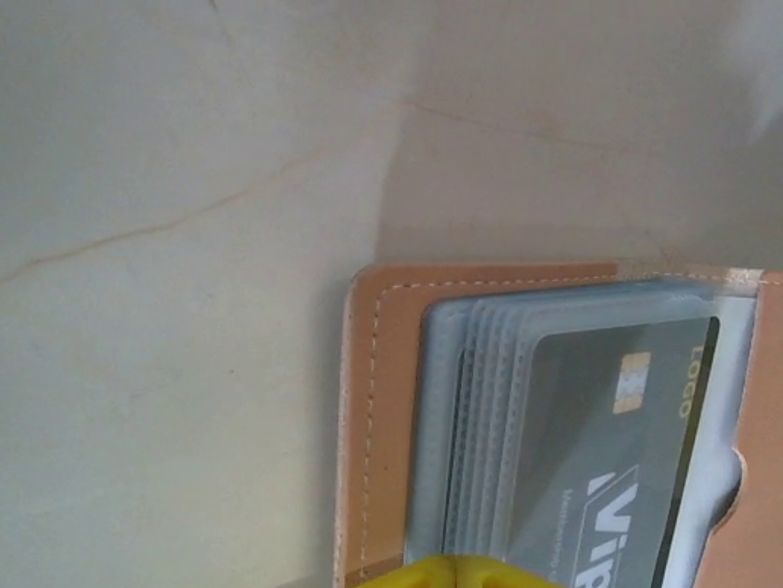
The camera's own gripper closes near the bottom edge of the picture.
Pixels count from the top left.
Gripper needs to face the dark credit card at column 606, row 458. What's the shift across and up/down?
Right 0.025m, then up 0.014m.
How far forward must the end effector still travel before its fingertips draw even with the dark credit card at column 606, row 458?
~0.015m.
